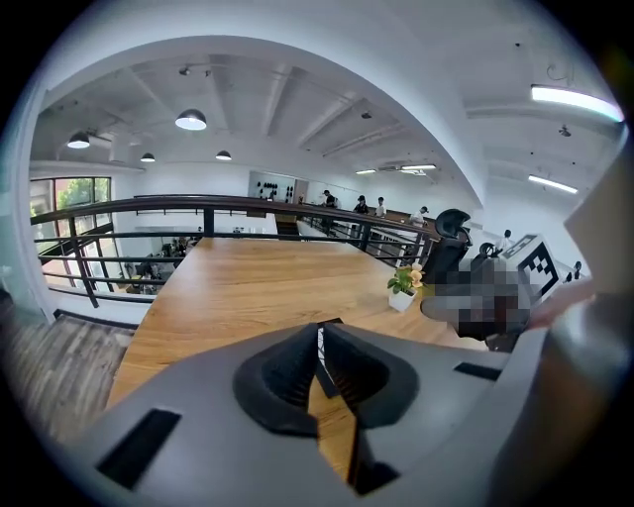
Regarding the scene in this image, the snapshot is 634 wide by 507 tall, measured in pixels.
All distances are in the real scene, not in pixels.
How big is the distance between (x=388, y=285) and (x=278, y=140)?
6089 mm

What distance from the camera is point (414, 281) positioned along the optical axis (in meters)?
0.383

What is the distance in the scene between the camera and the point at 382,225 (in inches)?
54.46

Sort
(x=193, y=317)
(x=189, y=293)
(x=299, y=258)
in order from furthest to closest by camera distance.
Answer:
(x=299, y=258) > (x=189, y=293) > (x=193, y=317)

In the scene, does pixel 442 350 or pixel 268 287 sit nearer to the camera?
pixel 442 350

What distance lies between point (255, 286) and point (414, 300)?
0.560m

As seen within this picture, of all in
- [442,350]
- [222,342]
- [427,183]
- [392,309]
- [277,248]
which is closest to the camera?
[442,350]

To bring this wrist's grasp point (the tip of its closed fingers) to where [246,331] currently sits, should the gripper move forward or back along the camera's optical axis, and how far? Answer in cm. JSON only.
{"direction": "forward", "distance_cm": 15.9}

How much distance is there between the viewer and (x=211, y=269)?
0.449 meters

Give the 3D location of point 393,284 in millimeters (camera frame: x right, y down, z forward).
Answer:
(231, 99, 419)

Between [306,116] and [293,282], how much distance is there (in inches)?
183.67

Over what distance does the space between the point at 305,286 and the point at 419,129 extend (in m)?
2.060

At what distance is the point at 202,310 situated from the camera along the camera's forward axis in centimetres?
28.2

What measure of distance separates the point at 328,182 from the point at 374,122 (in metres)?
3.065

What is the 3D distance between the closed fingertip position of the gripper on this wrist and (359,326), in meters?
0.282

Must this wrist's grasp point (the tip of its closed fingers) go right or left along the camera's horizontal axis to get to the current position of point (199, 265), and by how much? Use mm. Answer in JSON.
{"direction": "left", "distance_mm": 428}

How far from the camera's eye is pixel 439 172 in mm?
3738

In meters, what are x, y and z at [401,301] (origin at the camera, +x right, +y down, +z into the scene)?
(0.253, 0.149, 0.404)

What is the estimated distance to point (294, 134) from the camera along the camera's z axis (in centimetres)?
420.5

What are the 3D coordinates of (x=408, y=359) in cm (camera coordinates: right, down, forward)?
(4.0, 4.8, 5.1)

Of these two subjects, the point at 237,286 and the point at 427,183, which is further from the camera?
the point at 427,183

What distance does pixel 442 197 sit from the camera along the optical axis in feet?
12.399

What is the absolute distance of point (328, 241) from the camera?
1.198m

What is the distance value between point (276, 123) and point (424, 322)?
5.497m

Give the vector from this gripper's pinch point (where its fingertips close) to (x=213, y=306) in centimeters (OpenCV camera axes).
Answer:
(-25.7, 7.7, 19.5)

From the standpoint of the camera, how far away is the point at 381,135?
127.84 inches

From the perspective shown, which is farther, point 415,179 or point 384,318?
point 415,179
